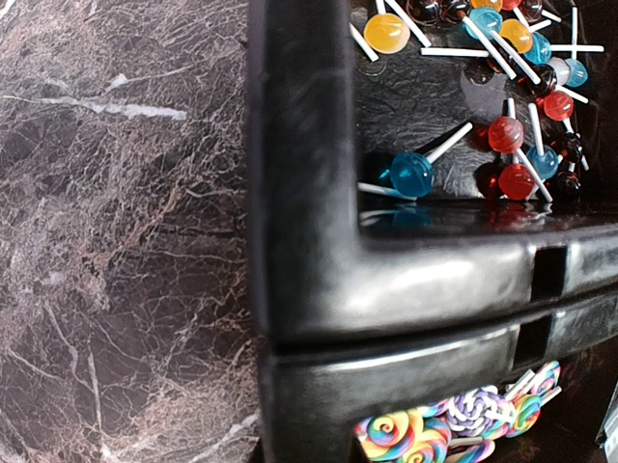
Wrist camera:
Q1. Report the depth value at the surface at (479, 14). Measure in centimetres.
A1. ~9.8cm

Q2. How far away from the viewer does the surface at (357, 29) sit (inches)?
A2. ~4.1in

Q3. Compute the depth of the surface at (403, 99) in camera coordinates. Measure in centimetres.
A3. ~11.0cm

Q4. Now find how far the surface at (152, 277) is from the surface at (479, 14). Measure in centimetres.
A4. ~17.7cm

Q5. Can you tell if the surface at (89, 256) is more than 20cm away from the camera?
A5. no

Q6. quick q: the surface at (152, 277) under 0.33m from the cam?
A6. yes

